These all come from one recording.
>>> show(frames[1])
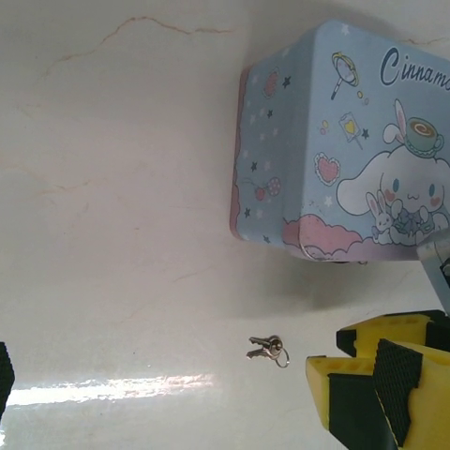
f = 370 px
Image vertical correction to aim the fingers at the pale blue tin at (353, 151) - up
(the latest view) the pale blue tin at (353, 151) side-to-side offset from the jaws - right 9.2 cm
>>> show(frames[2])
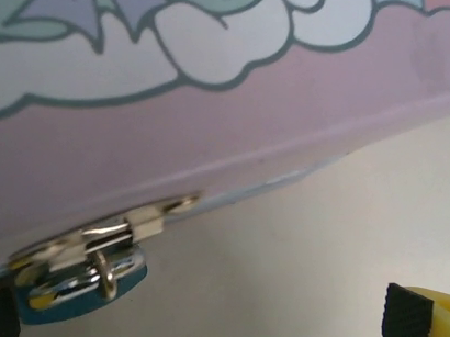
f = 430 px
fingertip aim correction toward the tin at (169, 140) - left 0.4 cm and up 5.4 cm
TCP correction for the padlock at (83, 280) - left 2.1 cm and up 1.7 cm
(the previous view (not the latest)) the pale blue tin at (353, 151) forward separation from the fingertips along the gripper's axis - 13.6 cm
